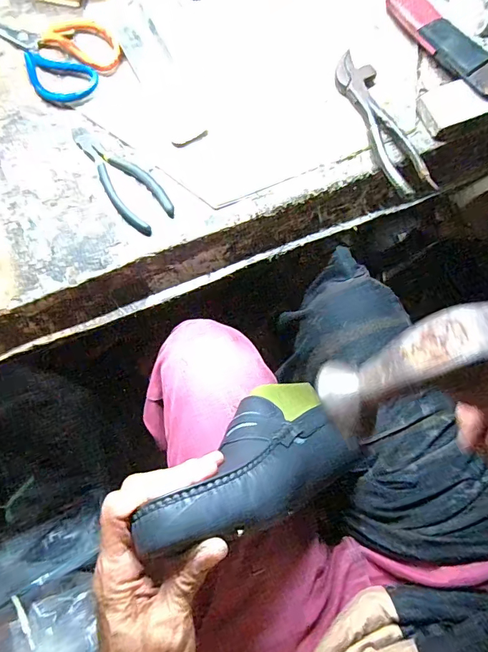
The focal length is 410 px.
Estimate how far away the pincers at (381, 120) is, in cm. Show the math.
Opposite edges: (341, 57), (415, 193)
Actual size across the line of sight ≈ 17.1 cm
Apparent size = √((415 − 341)² + (193 − 57)²) = 155 px
Depth = focal length × actual size ÷ apparent size = 410 × 17.1 ÷ 155 = 45.2 cm
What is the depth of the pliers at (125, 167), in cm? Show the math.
Opposite edges: (72, 135), (151, 228)
Actual size across the line of sight ≈ 13.3 cm
Apparent size = √((151 − 72)² + (228 − 135)²) = 122 px
Depth = focal length × actual size ÷ apparent size = 410 × 13.3 ÷ 122 = 44.7 cm
